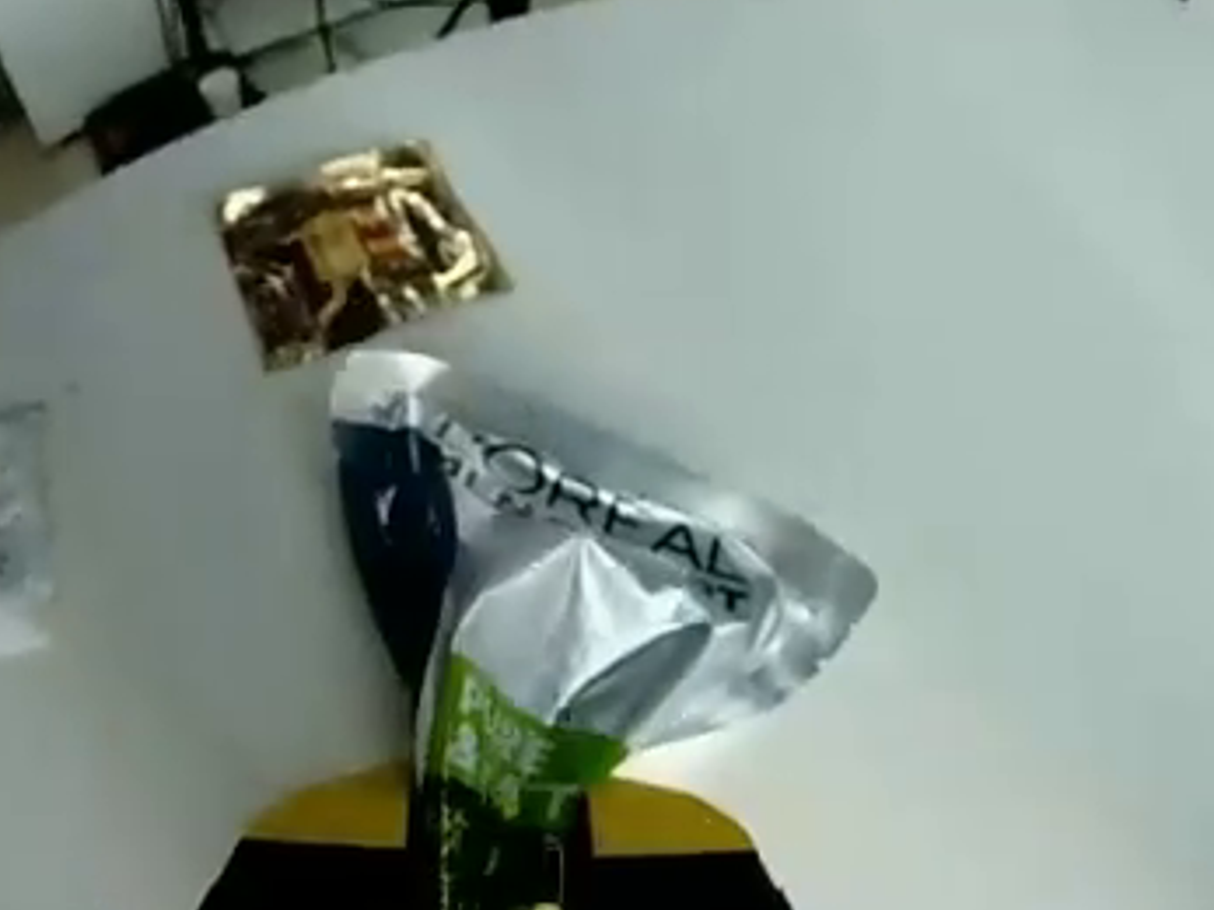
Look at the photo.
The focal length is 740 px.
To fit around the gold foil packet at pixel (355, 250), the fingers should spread 62 millimetres.
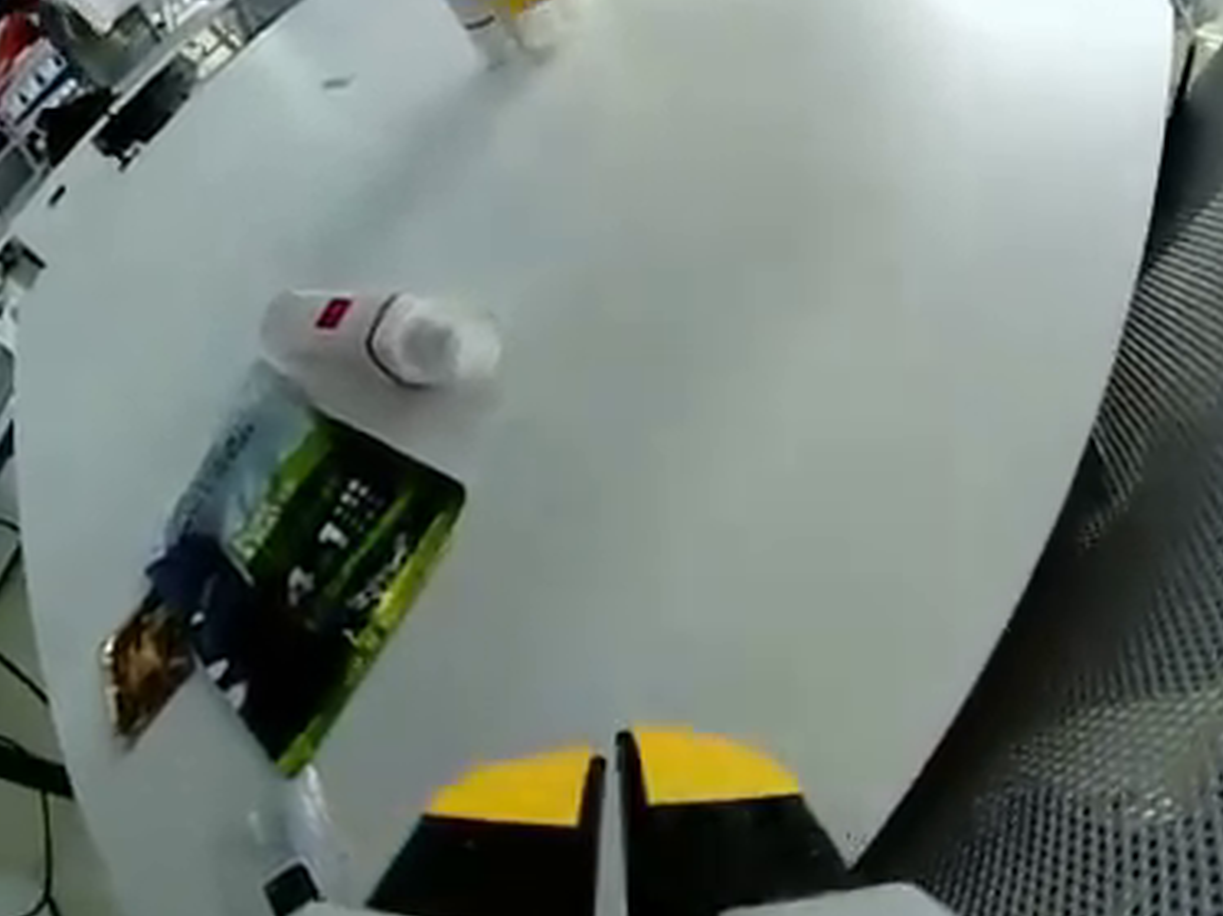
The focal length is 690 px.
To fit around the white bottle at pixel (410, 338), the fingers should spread 30 millimetres.
